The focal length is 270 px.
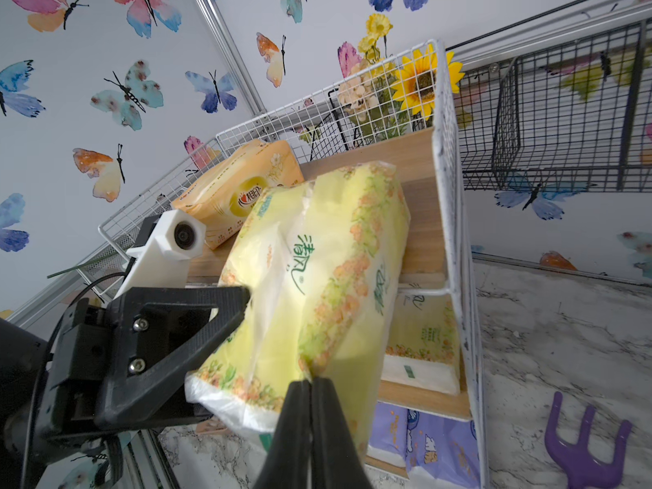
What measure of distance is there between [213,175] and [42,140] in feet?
1.546

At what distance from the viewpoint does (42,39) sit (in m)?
0.456

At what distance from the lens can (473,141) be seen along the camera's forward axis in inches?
20.92

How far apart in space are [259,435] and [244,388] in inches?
0.63

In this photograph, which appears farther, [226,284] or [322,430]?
[226,284]

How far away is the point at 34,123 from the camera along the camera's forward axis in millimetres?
464

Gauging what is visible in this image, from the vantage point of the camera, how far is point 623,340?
0.465 m

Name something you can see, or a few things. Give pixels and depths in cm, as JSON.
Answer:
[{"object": "yellow-green tissue pack", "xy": [324, 275], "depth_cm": 11.8}]

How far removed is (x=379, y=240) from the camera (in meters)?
0.133

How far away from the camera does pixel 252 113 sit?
0.784m

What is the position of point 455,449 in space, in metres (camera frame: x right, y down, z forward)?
(0.172, 0.257, 0.385)

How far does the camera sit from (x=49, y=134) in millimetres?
481

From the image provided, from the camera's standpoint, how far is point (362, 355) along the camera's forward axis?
10.9cm

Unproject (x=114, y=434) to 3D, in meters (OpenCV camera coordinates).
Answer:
(-0.099, 0.083, 0.120)

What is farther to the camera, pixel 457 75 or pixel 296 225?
pixel 457 75

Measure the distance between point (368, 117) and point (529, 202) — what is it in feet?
1.153

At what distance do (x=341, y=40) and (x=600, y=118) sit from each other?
17.13 inches

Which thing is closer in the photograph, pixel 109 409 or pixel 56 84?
pixel 109 409
